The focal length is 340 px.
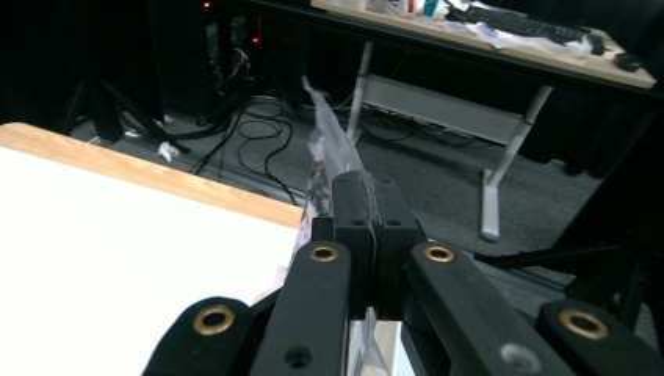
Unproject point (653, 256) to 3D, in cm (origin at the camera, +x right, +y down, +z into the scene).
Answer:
(91.5, 19.5, 96.1)

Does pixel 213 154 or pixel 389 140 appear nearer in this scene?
pixel 213 154

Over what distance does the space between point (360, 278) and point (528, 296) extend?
53.12 inches

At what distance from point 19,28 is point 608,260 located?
206.0 centimetres

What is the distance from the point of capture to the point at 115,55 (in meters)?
1.392

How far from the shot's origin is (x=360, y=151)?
172.6 cm

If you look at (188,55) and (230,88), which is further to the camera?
(230,88)

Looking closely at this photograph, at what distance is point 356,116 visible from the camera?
164.9 centimetres

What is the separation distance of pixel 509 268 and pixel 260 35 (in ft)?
5.456

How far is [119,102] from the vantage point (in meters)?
1.457

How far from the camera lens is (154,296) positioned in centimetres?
38.1

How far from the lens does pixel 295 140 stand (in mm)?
1740

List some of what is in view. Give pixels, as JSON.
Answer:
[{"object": "pouch", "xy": [326, 148]}]

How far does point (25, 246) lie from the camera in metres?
0.407

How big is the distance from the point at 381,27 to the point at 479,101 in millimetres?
790

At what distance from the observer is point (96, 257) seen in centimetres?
40.8

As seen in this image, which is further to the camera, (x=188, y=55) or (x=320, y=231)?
(x=188, y=55)

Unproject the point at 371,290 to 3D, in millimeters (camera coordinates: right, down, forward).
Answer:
(10, 26, 86)
